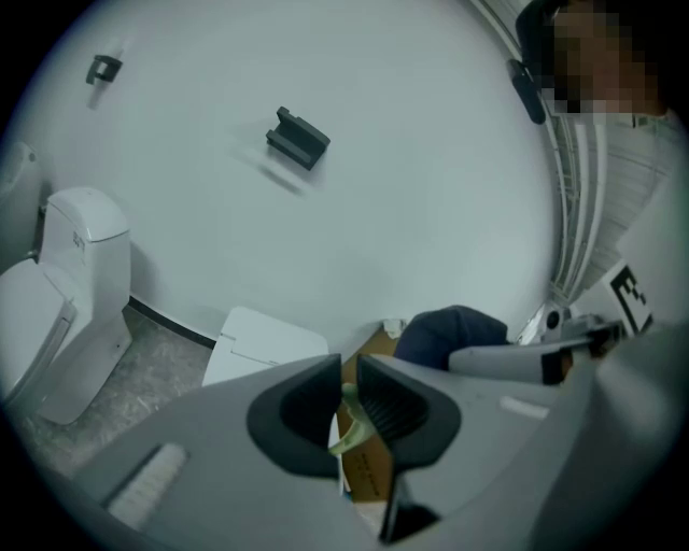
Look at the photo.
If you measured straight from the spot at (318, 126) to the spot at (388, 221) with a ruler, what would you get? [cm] Around 41.5 cm.
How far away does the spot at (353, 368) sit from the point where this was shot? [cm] Around 92.1 cm.
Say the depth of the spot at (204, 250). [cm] Around 49.9 cm.
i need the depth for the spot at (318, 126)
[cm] Around 40.3 cm.
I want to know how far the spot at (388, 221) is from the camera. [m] Around 0.607 m.
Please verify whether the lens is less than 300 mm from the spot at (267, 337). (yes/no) No.
